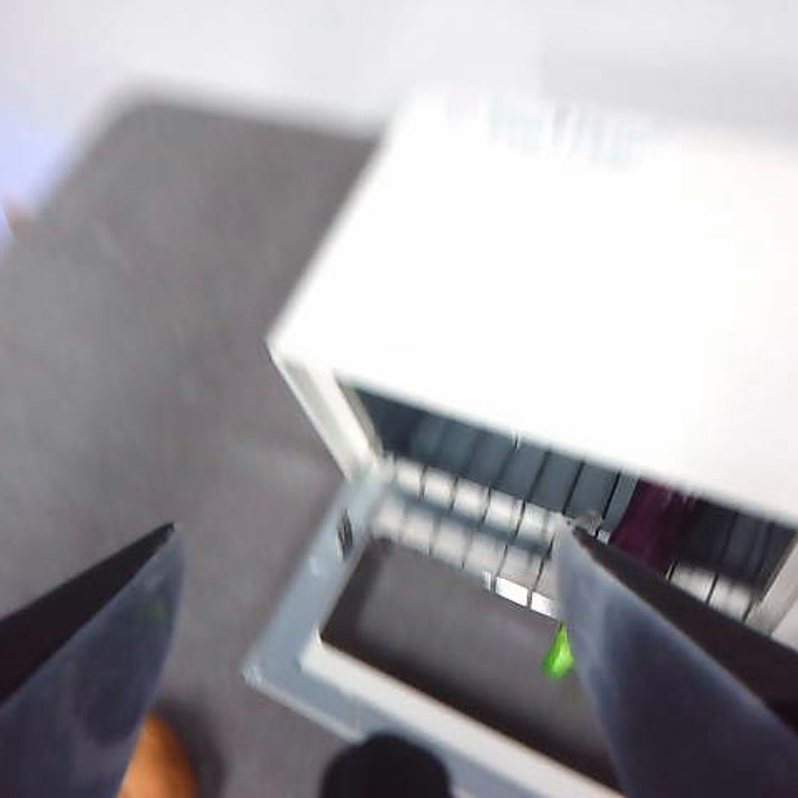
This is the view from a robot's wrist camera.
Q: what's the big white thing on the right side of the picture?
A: it's a white toaster oven, probably a toy one.
Q: my fingertips and the eggplant seen at (657, 521), less than 200 mm apart? Return a boolean.
A: False
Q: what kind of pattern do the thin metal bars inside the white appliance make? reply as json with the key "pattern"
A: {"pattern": "parallel lines"}
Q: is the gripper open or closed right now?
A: the gripper is open.
Q: what correction lines the end effector up with the spot seen at (155, 763)? horizontal and vertical
Report lengths in millimetres. Count right and down as positive.
A: (-138, 314)
Q: to reach the oven seen at (612, 300) do the jaws go right? Return a boolean.
A: True
